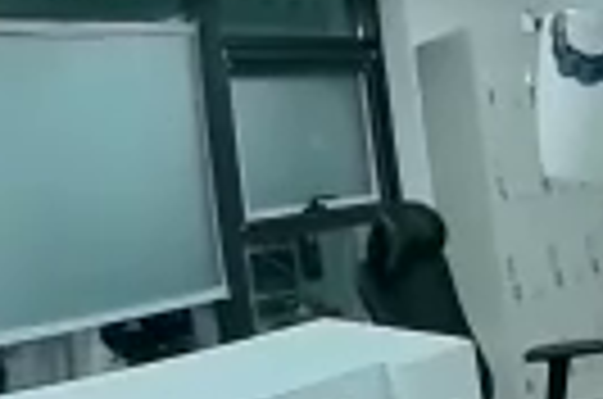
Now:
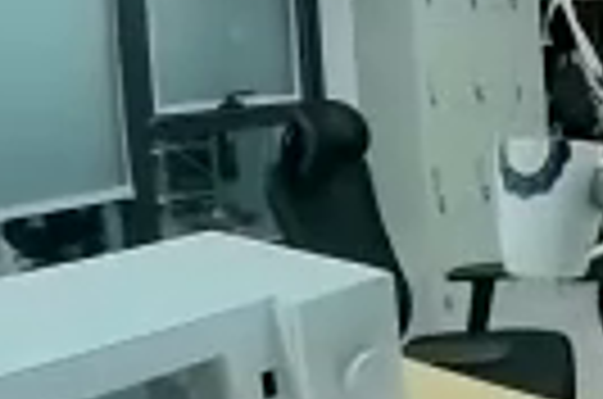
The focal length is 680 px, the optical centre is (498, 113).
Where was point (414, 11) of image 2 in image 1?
[479, 110]
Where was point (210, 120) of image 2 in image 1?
[295, 223]
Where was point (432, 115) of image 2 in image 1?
[504, 207]
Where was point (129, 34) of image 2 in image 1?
[217, 146]
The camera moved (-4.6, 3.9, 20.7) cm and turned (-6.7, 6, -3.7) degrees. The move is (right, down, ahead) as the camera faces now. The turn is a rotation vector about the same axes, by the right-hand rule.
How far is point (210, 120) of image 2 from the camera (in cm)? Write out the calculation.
Same point in image 1: (295, 223)
Lens distortion: too large to triangulate
Estimated depth ≈ 271.2 cm
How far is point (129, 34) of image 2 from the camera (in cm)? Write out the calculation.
Same point in image 1: (217, 146)
Lens distortion: too large to triangulate
Estimated depth ≈ 245.4 cm
